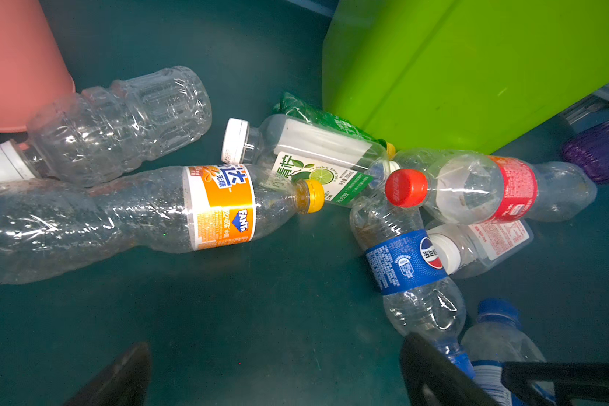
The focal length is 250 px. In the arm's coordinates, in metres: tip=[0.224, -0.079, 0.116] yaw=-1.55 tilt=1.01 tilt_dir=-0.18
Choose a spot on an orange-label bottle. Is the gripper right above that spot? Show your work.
Orange-label bottle: at (151, 216)
Spot straight below the gripper: (224, 352)
Offset right in the picture ≈ -0.061 m
Offset up in the picture ≈ 0.073 m
Picture right, in the arm's axes = (cos(yaw), sin(yaw)) = (cos(-1.55), sin(-1.55)) = (0.021, -1.000)
Picture up, in the arm's axes = (-sin(yaw), cos(yaw)) = (1.000, 0.021)
Move = offset right × picture right + offset up × picture up = -0.061 × (0.021, -1.000) + 0.073 × (1.000, 0.021) = (0.072, 0.063) m
Goal = tip + move = (0.224, -0.079) + (0.072, 0.063) = (0.296, -0.016) m
Distance to move = √(0.072² + 0.063²) = 0.096 m
Lined up (within 0.02 m)? 0.096 ≥ 0.02, so no
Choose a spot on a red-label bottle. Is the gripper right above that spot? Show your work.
Red-label bottle: at (496, 190)
Spot straight below the gripper: (224, 352)
Offset right in the picture ≈ 0.192 m
Offset up in the picture ≈ 0.102 m
Picture right, in the arm's axes = (cos(yaw), sin(yaw)) = (cos(-1.55), sin(-1.55)) = (0.021, -1.000)
Picture up, in the arm's axes = (-sin(yaw), cos(yaw)) = (1.000, 0.021)
Move = offset right × picture right + offset up × picture up = 0.192 × (0.021, -1.000) + 0.102 × (1.000, 0.021) = (0.106, -0.190) m
Goal = tip + move = (0.224, -0.079) + (0.106, -0.190) = (0.330, -0.269) m
Distance to move = √(0.106² + (-0.190)²) = 0.218 m
Lined up (within 0.02 m)? 0.218 ≥ 0.02, so no
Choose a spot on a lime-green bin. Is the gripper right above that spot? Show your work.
Lime-green bin: at (457, 59)
Spot straight below the gripper: (224, 352)
Offset right in the picture ≈ 0.177 m
Offset up in the picture ≈ 0.217 m
Picture right, in the arm's axes = (cos(yaw), sin(yaw)) = (cos(-1.55), sin(-1.55)) = (0.021, -1.000)
Picture up, in the arm's axes = (-sin(yaw), cos(yaw)) = (1.000, 0.021)
Move = offset right × picture right + offset up × picture up = 0.177 × (0.021, -1.000) + 0.217 × (1.000, 0.021) = (0.221, -0.172) m
Goal = tip + move = (0.224, -0.079) + (0.221, -0.172) = (0.445, -0.251) m
Distance to move = √(0.221² + (-0.172)²) = 0.280 m
Lined up (within 0.02 m)? 0.280 ≥ 0.02, so no
